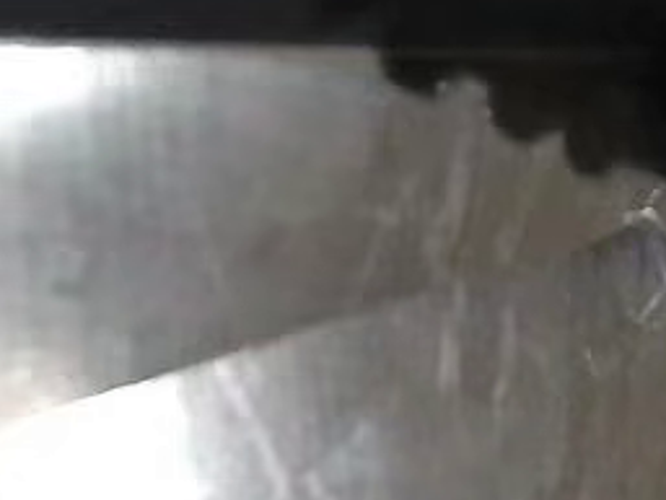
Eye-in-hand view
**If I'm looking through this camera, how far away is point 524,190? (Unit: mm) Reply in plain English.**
Point 524,190 sits 68 millimetres from the camera.

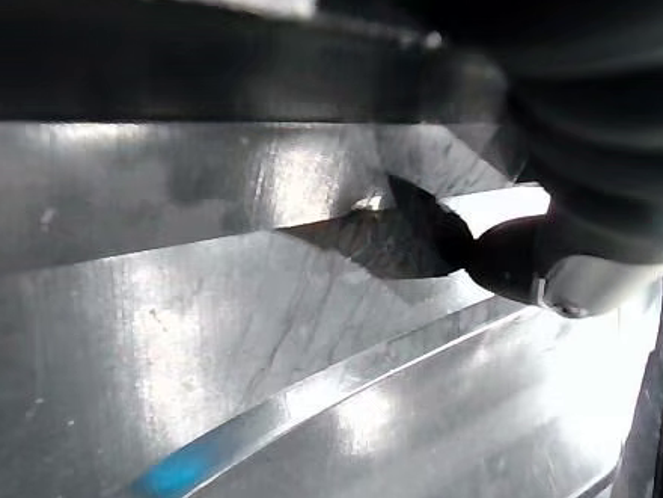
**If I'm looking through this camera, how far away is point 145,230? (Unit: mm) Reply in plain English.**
Point 145,230 sits 54 millimetres from the camera.

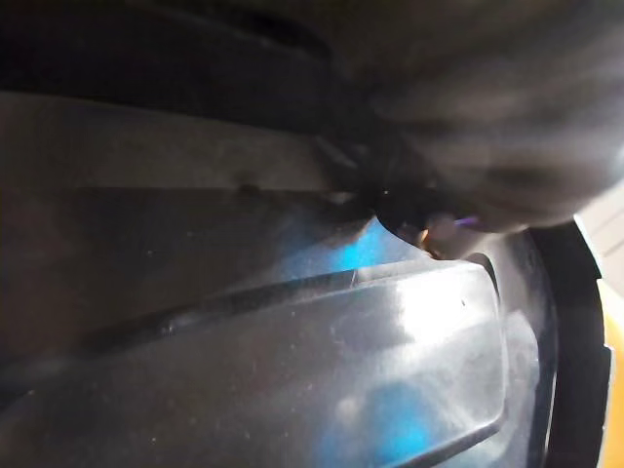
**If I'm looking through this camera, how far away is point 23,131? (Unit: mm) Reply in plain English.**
Point 23,131 sits 70 millimetres from the camera.

